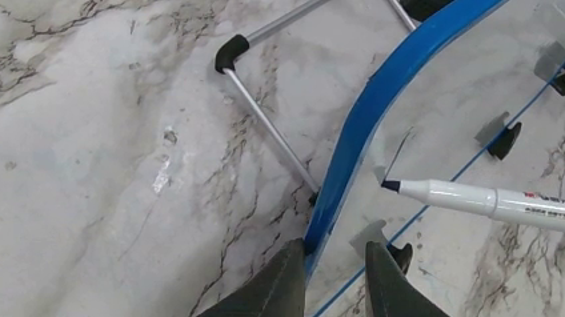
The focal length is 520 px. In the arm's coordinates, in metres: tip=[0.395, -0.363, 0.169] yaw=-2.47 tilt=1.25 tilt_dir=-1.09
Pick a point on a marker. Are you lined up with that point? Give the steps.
Marker: at (528, 208)
Where the gripper would land if lowered straight down: (206, 304)
Offset right in the image ≈ 0.052 m
Offset up in the image ≈ 0.015 m
Image right, in the arm's axes = (cos(yaw), sin(yaw)) = (cos(-2.47), sin(-2.47)) = (-0.783, -0.622)
Image up, in the arm's axes = (-sin(yaw), cos(yaw)) = (0.622, -0.783)
Move = offset right × image right + offset up × image up = 0.052 × (-0.783, -0.622) + 0.015 × (0.622, -0.783) = (-0.031, -0.044) m
New position = tip + move = (0.395, -0.363) + (-0.031, -0.044) = (0.364, -0.407) m
Length of the move = √((-0.031)² + (-0.044)²) = 0.054 m
Lined up (within 0.02 m)? 0.054 ≥ 0.02, so no
